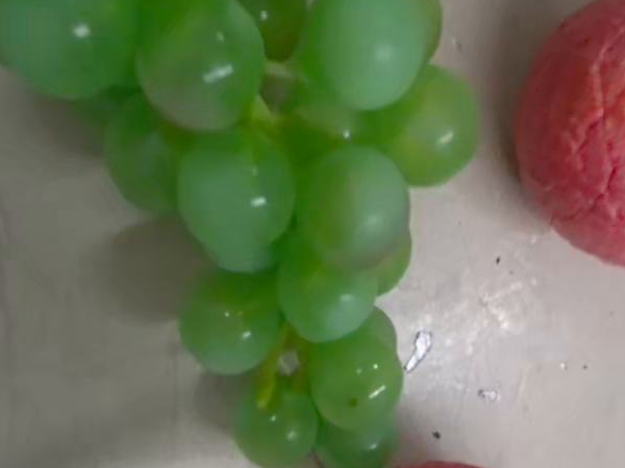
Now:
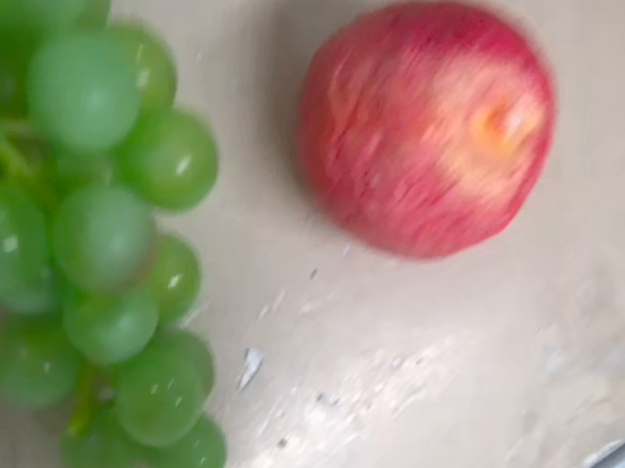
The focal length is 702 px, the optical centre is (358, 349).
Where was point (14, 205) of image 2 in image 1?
[264, 157]
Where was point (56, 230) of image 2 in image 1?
[308, 192]
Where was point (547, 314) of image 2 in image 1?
out of view
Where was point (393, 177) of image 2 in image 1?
out of view
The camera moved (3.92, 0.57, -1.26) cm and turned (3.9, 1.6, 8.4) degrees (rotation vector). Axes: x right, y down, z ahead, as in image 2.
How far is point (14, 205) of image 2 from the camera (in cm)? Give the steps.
Match in image 1: (264, 157)
Lens distortion: small, but non-square pixels can throw off triangulation
Estimated depth ≈ 11.9 cm
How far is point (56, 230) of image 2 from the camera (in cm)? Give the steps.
Match in image 1: (308, 192)
Lens distortion: small, but non-square pixels can throw off triangulation
Estimated depth ≈ 12.0 cm
